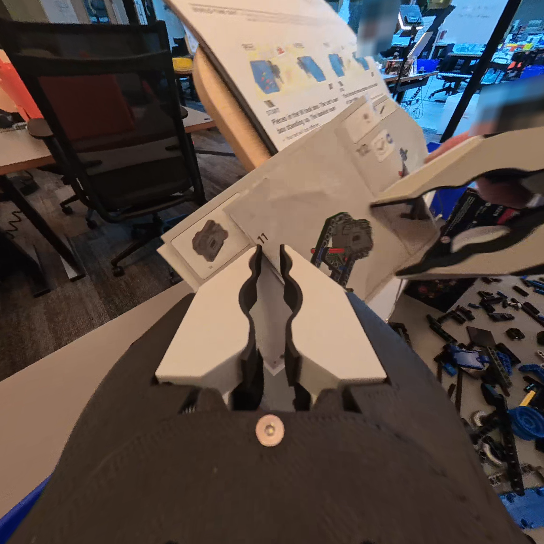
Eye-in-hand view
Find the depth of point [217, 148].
Around 298 centimetres.
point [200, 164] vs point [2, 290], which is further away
point [200, 164]
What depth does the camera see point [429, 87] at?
It's about 487 centimetres away.
